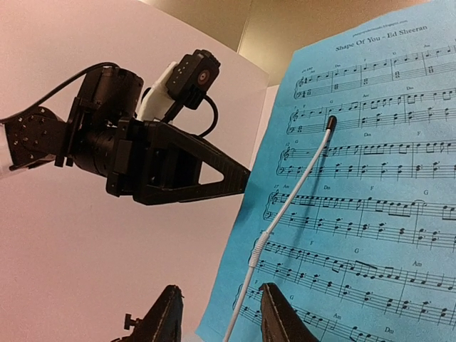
How should I move, left or right, to get my gripper in line with the sheet music?
[A] right
[B] left
Answer: [A] right
Robot self-check: advance 1 cm in gripper direction; still short of the sheet music?
[A] No
[B] Yes
Answer: [B] Yes
